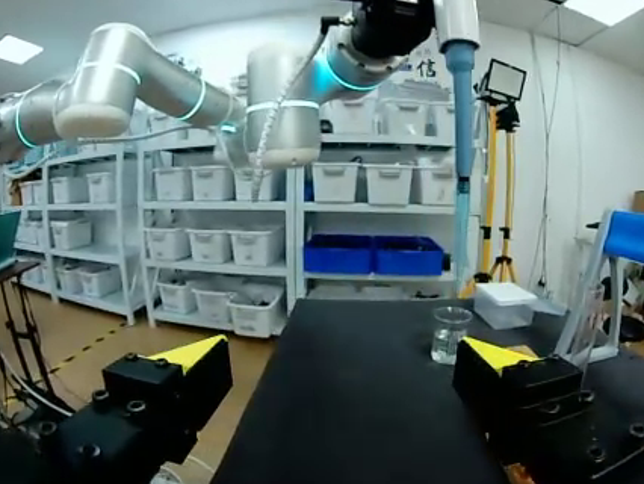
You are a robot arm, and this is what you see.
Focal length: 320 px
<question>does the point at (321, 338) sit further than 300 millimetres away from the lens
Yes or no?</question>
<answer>Yes.</answer>
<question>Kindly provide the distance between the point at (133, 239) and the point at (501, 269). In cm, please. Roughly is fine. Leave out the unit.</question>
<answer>305</answer>
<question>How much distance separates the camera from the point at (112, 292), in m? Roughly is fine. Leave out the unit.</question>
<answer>2.48</answer>
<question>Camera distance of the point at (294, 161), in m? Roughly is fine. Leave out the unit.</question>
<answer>0.40</answer>
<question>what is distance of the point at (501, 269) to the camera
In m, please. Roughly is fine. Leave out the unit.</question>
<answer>1.92</answer>
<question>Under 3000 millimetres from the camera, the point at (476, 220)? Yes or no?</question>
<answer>Yes.</answer>
